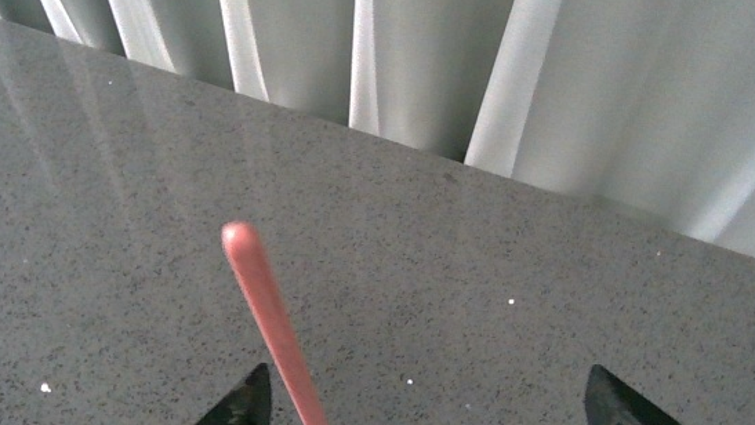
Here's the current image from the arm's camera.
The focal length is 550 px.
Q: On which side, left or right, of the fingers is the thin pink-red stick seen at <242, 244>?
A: left
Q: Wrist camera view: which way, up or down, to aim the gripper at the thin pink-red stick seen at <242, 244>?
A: up
